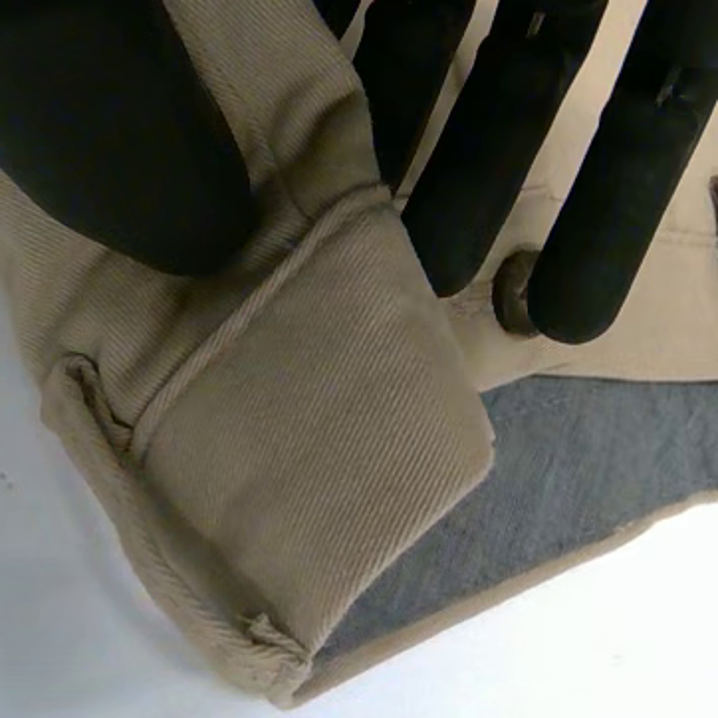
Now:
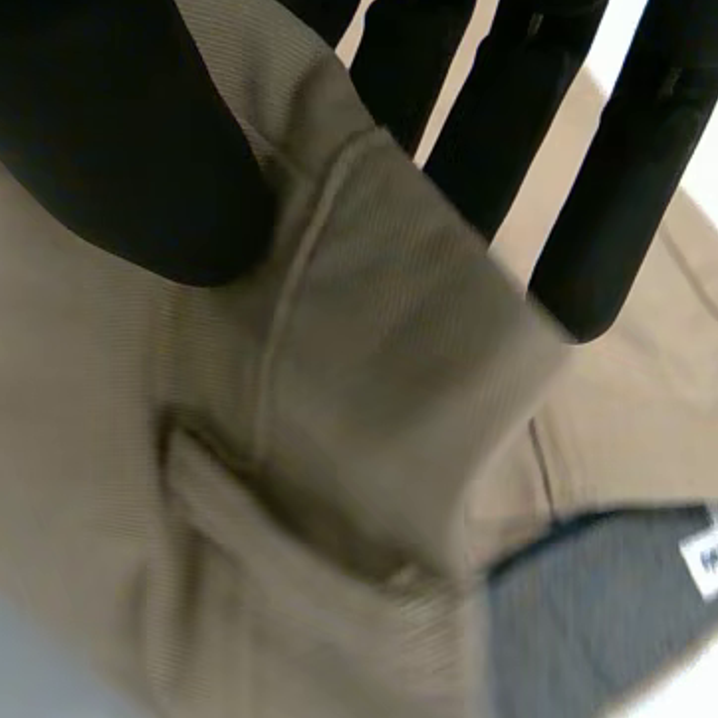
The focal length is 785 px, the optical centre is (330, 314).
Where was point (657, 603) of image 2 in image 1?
out of view
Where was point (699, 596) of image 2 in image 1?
out of view
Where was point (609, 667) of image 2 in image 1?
out of view
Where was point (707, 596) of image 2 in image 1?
out of view
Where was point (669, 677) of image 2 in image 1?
out of view
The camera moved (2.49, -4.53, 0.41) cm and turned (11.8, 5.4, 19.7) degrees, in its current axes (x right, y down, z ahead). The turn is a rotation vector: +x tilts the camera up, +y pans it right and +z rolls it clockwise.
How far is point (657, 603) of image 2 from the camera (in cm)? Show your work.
Same point in image 1: out of view, so can't triangulate
Depth by eye ≈ 22.1 cm
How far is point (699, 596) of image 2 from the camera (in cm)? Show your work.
Same point in image 1: out of view, so can't triangulate
Depth by eye ≈ 23.0 cm
